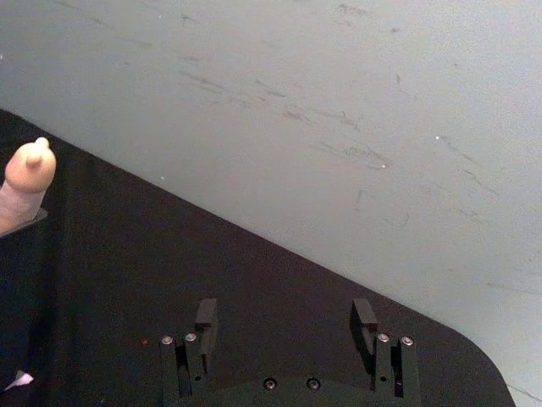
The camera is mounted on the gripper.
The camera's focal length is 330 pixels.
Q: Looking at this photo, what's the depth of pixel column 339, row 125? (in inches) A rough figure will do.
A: Around 15 in
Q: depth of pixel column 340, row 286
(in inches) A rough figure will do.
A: Around 16 in
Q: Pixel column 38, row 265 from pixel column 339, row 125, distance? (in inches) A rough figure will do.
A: Around 13 in
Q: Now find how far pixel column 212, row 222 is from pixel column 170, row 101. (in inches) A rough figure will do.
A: Around 6 in
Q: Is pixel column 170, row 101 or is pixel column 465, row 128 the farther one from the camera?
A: Pixel column 170, row 101
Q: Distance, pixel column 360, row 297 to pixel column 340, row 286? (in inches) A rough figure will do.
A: Around 1 in
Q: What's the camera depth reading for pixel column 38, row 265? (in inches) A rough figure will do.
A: Around 11 in
